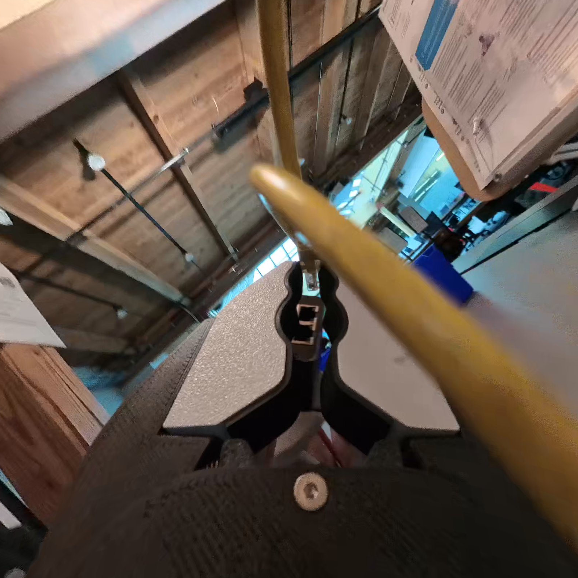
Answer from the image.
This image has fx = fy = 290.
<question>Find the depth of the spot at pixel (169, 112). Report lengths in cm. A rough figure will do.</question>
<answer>The estimated depth of the spot at pixel (169, 112) from the camera is 296 centimetres.</answer>
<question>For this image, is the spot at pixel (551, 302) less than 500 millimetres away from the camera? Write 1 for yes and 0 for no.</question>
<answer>1</answer>
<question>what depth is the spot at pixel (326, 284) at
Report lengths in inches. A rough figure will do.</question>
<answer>Relative to the camera, the spot at pixel (326, 284) sits at a depth of 5 inches.</answer>
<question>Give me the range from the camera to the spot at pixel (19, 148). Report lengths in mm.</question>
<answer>In this image, the depth of the spot at pixel (19, 148) is roughly 2363 millimetres.</answer>
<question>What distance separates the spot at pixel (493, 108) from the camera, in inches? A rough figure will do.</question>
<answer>From the lens, the spot at pixel (493, 108) is about 14 inches away.</answer>
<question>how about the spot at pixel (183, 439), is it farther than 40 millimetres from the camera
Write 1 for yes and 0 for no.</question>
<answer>1</answer>
